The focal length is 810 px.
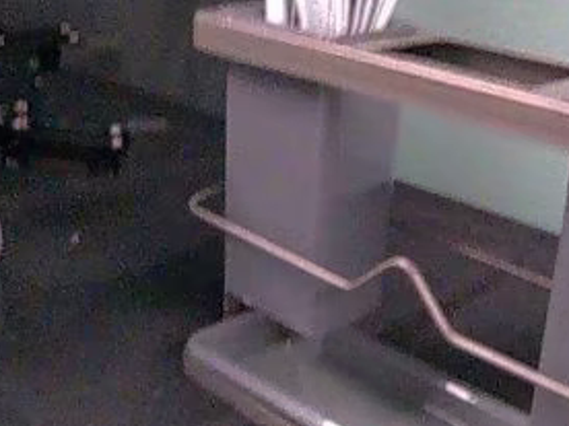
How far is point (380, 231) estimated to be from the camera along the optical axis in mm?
324

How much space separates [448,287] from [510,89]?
0.246 meters

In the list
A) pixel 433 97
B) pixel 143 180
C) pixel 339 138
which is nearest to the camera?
pixel 433 97

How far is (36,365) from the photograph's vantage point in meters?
0.368

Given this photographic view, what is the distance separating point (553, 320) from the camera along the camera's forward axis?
242mm

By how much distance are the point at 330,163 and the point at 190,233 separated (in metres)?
0.219

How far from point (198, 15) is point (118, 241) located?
199 millimetres

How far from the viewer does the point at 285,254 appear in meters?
0.316

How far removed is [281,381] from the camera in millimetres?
346

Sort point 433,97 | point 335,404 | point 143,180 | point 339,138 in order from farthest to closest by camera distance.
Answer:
point 143,180, point 335,404, point 339,138, point 433,97

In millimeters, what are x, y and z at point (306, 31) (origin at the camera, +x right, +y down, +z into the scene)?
(8, -66, 291)

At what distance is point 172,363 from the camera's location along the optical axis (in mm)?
372

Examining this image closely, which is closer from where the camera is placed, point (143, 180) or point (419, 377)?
point (419, 377)

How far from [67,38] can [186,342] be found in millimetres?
175

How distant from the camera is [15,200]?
1.715 feet

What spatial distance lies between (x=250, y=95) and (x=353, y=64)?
0.206 feet

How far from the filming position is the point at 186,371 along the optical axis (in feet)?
1.204

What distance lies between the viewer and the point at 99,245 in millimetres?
474

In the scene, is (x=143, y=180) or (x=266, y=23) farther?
(x=143, y=180)

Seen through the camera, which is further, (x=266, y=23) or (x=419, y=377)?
(x=419, y=377)

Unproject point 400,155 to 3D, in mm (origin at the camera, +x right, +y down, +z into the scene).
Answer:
(147, -73, 1010)

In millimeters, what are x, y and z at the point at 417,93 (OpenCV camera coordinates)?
(41, -37, 246)

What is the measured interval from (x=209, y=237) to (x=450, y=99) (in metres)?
0.279
